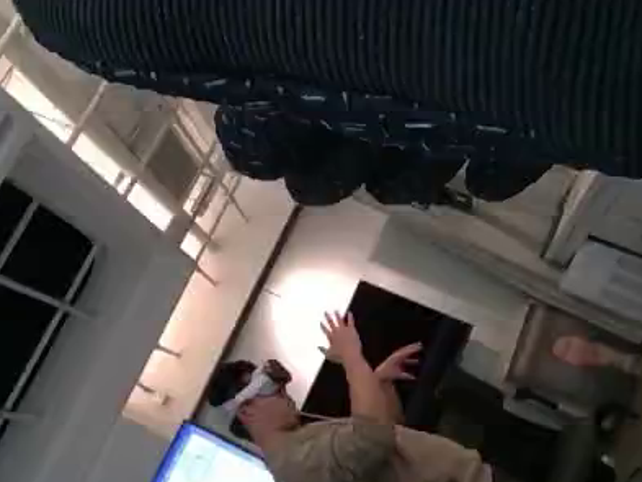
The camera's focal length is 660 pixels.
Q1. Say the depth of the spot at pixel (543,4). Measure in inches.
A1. 2.6 inches.

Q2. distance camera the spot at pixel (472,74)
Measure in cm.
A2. 7.1 centimetres.

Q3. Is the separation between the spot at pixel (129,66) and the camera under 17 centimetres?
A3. Yep.

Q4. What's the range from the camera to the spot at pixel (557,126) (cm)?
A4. 7.0 centimetres.

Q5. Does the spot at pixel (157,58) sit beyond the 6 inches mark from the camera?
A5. Nope.

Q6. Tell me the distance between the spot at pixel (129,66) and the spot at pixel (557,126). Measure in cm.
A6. 5.5 centimetres.

